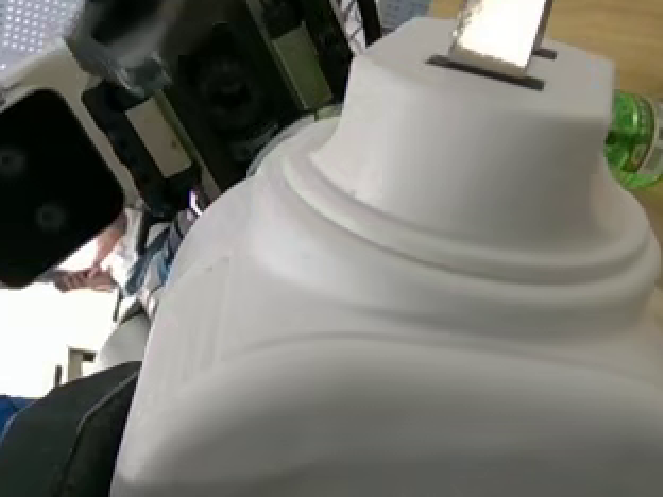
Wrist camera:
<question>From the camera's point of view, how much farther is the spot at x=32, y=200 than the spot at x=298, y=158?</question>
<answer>12.5 cm</answer>
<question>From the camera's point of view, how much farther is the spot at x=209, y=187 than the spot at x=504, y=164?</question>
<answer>13.1 cm</answer>
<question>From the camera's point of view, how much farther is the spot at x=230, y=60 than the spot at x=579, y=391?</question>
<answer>11.6 cm</answer>
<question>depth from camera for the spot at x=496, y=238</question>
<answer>6.8 cm</answer>
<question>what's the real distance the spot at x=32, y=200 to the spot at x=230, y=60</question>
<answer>6.2 cm</answer>
